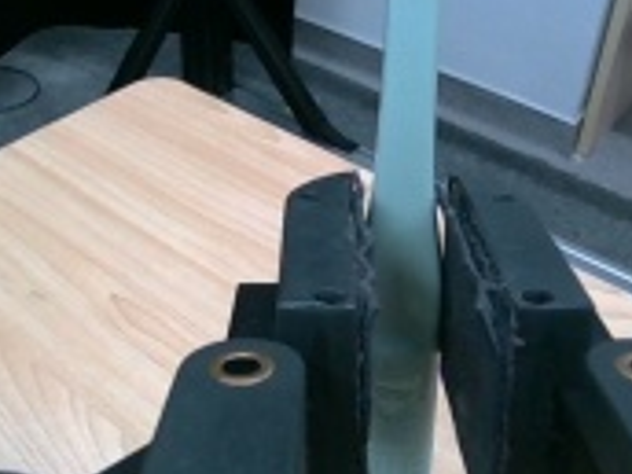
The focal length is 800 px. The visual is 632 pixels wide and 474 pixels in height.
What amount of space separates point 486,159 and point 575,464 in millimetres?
1558

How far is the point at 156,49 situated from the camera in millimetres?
1544

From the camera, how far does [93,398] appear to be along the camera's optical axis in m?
0.38

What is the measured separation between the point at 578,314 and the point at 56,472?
1.040ft

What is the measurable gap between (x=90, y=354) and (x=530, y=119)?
136.8 cm

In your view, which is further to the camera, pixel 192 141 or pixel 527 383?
pixel 192 141

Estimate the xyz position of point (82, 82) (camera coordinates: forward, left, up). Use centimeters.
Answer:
(174.1, 50.9, 33.9)

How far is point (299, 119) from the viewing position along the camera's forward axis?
1.58m

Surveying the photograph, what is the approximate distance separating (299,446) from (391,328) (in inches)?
1.68

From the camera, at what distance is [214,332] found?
411 millimetres

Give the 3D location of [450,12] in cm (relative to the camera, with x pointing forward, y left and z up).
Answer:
(159.9, -27.4, 45.8)

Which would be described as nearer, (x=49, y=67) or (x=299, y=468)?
(x=299, y=468)

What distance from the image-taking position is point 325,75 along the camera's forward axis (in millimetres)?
1818

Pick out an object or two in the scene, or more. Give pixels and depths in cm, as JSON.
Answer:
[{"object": "pale mint-green plastic toothbrush", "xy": [402, 119], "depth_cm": 10.2}]

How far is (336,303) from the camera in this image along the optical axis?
0.08 metres

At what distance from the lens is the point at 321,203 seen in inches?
3.95

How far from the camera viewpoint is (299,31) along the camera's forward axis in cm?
184.3
